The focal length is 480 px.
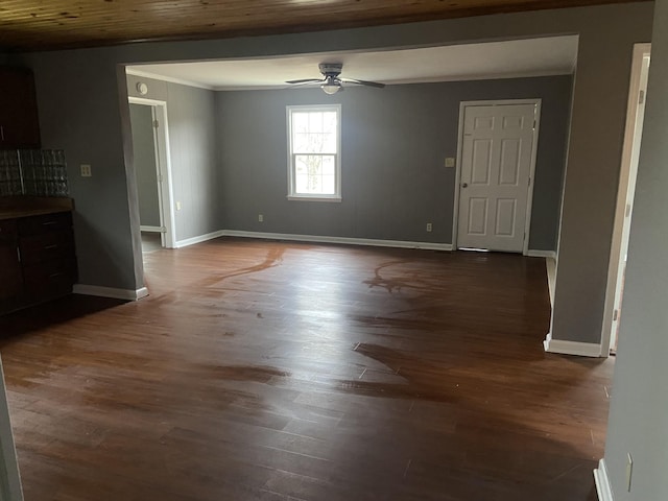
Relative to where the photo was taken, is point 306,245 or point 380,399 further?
point 306,245

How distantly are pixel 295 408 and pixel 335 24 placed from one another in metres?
2.65

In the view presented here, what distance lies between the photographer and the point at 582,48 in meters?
3.07

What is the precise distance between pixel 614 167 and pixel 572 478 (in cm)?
203

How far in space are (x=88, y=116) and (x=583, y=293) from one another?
4453 millimetres

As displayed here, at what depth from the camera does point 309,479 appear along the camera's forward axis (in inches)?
82.7

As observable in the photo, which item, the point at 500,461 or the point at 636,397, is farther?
the point at 500,461

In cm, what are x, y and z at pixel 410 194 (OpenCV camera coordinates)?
(113, -82, 706)

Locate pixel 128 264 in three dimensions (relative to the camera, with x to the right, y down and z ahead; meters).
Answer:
(-1.98, 0.14, 4.64)

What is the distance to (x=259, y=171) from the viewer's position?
7.84 metres

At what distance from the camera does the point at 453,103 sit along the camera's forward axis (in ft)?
21.6

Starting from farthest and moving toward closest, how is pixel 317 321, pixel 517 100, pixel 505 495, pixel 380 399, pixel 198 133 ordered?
1. pixel 198 133
2. pixel 517 100
3. pixel 317 321
4. pixel 380 399
5. pixel 505 495

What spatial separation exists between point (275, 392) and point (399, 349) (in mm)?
1053

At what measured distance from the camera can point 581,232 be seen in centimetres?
329

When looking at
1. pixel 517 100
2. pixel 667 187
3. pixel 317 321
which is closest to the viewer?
pixel 667 187

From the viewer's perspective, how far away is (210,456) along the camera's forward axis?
2.26 meters

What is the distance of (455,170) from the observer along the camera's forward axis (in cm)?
675

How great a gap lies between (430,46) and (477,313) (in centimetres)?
227

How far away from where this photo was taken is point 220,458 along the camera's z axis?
7.36 ft

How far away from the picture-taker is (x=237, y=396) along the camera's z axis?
9.26 feet

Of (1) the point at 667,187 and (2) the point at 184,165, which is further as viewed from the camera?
(2) the point at 184,165

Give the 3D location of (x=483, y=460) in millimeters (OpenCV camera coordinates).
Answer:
(696, 977, 2230)

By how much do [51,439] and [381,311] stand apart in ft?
8.86
